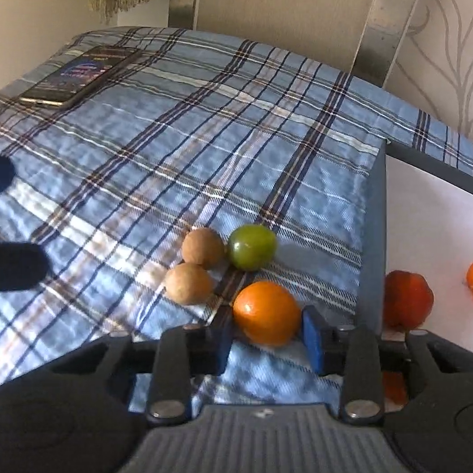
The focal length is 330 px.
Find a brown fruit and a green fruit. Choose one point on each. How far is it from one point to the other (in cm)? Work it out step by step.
Brown fruit: pixel (189, 285), depth ≈ 16.1 cm
Green fruit: pixel (251, 244), depth ≈ 17.9 cm
Offset in the image plane ≈ 3.6 cm
Depth offset = 17.9 − 16.1 = 1.8 cm
Total distance = √(offset in the image plane² + depth offset²) = √(3.6² + 1.8²) = 4.0 cm
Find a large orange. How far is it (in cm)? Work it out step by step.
Position in the image: (266, 311)
Edges: (245, 287), (289, 340)
Apparent size = √((289 − 245)² + (340 − 287)²) = 69 px
True size ≈ 2.9 cm
Distance from the camera = focal length × true size ÷ apparent size = 330 × 2.9 ÷ 69 = 13.9 cm
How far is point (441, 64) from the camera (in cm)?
41.8
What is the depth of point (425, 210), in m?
0.253
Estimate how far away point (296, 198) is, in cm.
23.9
